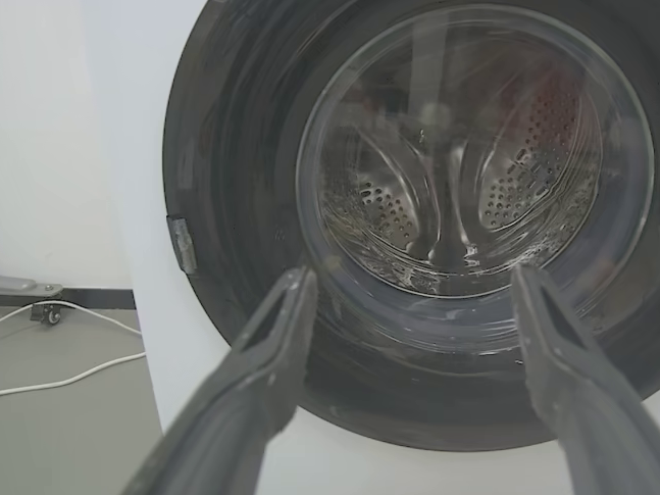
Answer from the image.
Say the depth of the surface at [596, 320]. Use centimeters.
Around 42.5cm.
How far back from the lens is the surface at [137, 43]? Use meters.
The surface at [137, 43] sits about 0.403m away.
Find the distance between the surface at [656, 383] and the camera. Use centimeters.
41.1cm, roughly.
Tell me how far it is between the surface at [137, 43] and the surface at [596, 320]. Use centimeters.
I get 44.5cm.
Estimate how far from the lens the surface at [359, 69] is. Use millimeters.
400mm or so.
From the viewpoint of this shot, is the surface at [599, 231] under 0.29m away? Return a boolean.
false
